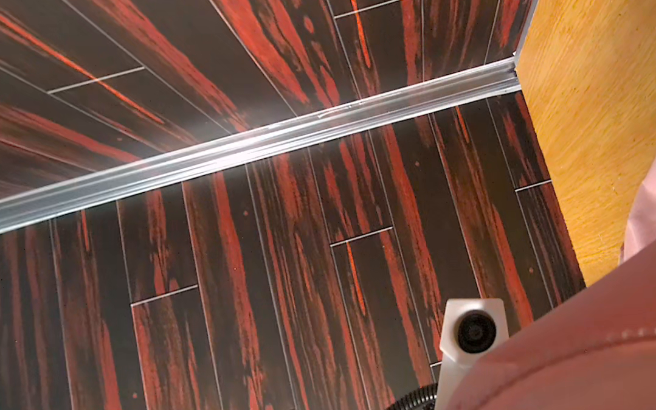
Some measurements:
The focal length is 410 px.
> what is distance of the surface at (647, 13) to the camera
297 millimeters.
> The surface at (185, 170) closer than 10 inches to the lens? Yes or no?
No.
